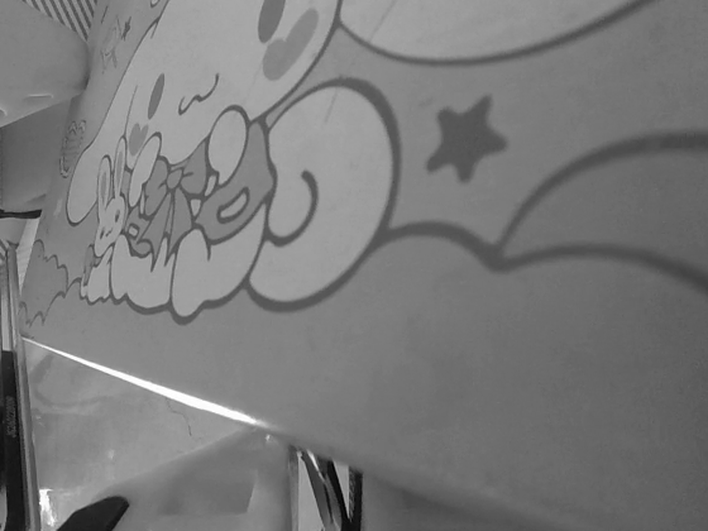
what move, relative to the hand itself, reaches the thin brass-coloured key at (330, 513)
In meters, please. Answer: Right: 0.001 m, then down: 0.009 m, then back: 0.008 m.
